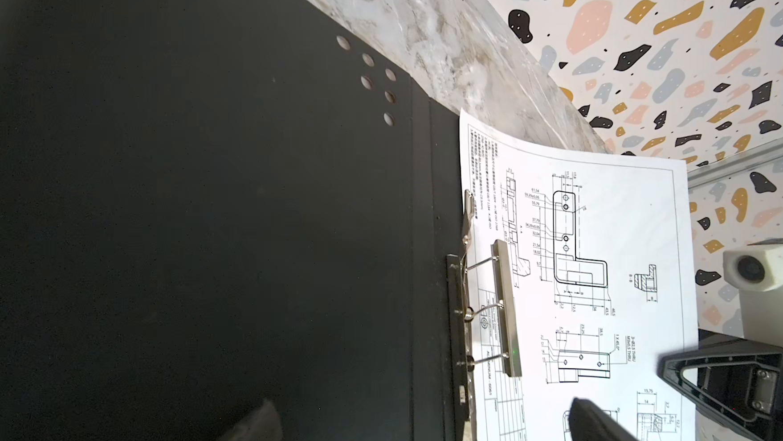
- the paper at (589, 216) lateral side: right
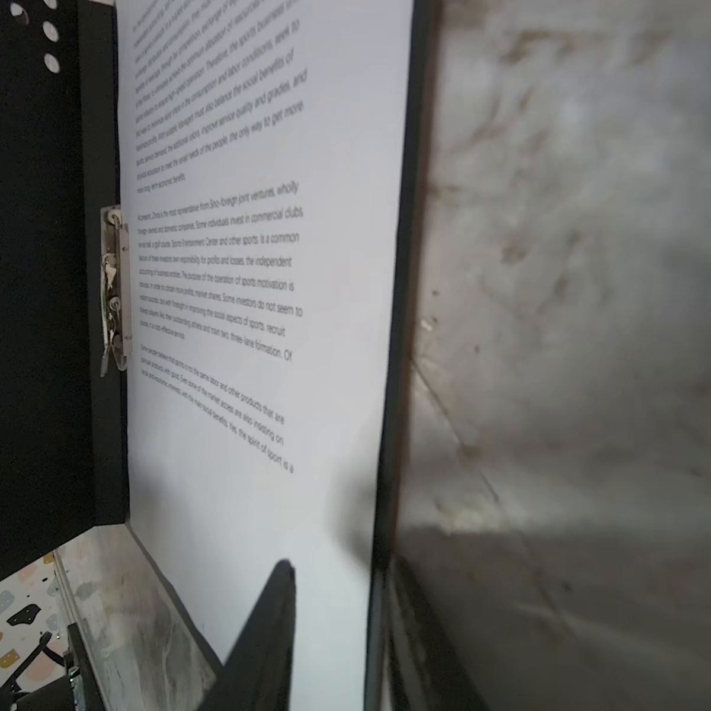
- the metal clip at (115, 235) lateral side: left
